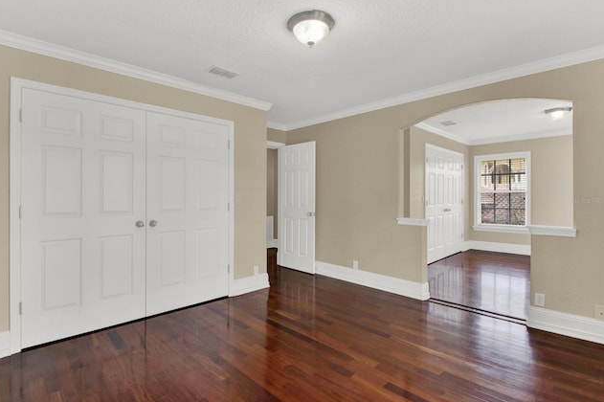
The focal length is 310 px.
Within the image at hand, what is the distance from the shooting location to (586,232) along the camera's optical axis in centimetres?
281

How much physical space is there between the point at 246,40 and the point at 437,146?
455 cm

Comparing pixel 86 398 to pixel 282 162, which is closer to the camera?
pixel 86 398

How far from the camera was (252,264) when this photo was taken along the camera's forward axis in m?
4.16

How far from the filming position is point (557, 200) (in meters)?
6.17

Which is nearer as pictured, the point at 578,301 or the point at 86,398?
the point at 86,398

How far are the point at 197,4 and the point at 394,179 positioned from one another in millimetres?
2976

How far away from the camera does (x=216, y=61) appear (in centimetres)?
298

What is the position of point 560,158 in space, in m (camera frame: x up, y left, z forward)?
(0.83, -5.02, 6.14)

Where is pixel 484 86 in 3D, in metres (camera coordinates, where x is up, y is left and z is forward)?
(1.22, -1.94, 3.35)

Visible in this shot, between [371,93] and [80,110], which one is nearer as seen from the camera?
[80,110]

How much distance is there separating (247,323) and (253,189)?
68.1 inches

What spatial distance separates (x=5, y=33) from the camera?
2.42 meters

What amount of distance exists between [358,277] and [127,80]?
370cm

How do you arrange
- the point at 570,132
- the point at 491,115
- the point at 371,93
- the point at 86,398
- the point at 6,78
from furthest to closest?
1. the point at 570,132
2. the point at 491,115
3. the point at 371,93
4. the point at 6,78
5. the point at 86,398

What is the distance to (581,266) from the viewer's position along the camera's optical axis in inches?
112

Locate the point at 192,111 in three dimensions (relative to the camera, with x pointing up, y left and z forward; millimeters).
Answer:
(1022, 1248, 3581)

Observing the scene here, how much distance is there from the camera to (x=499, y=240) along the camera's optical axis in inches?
271

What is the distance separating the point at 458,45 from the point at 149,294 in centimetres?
373

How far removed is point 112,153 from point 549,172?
24.6 ft

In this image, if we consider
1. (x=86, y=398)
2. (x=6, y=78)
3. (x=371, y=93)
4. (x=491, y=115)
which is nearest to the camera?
(x=86, y=398)

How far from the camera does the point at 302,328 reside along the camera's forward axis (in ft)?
9.76

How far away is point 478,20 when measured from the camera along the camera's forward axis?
2.30 meters
